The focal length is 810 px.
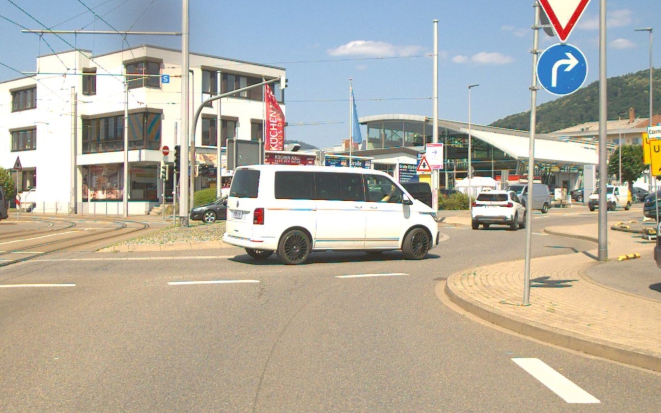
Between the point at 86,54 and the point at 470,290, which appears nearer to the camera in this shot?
the point at 470,290

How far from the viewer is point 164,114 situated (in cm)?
5775

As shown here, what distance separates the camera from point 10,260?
18.3 meters

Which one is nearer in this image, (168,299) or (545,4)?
(545,4)

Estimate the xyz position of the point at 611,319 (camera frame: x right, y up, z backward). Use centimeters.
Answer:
(307, -118, -898)

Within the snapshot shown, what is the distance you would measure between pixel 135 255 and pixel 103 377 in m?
13.2

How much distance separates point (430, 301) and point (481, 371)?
13.9 ft

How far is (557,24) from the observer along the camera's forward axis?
9723 millimetres

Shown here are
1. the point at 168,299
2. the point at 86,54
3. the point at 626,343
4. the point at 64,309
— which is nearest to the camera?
the point at 626,343

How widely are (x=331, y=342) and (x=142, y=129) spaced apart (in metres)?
50.8

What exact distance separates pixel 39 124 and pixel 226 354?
200ft

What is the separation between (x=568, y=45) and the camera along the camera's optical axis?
32.0ft

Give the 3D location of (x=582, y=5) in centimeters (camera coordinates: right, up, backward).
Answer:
(298, 226, -964)

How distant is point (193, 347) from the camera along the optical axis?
7960mm

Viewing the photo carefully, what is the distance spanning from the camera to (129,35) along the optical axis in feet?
101

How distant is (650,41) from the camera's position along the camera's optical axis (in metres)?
40.5

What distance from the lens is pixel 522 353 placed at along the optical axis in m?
7.71

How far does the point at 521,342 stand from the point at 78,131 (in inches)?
2246

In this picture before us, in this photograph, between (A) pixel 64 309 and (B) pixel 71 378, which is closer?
(B) pixel 71 378

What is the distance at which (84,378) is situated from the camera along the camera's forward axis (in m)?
6.65

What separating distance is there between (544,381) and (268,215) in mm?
9923

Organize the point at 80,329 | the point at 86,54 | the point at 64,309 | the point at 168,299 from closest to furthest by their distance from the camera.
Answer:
the point at 80,329
the point at 64,309
the point at 168,299
the point at 86,54

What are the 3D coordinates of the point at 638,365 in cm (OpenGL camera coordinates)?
(273, -135, -730)
